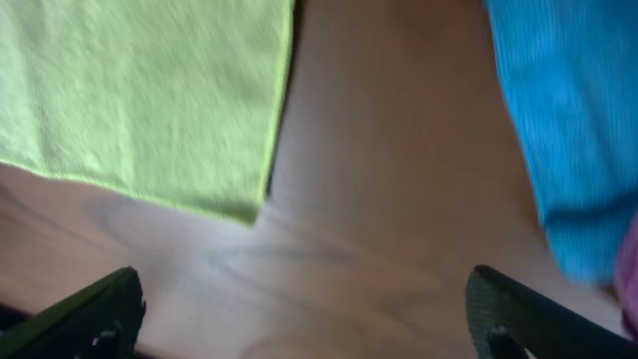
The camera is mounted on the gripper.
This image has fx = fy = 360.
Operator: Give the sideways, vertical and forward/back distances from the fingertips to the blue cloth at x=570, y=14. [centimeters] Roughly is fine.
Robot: right 13 cm, up 7 cm and forward 11 cm
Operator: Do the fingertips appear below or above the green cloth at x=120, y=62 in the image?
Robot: below
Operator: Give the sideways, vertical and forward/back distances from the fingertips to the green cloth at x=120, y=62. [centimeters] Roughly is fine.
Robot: left 11 cm, up 4 cm and forward 15 cm
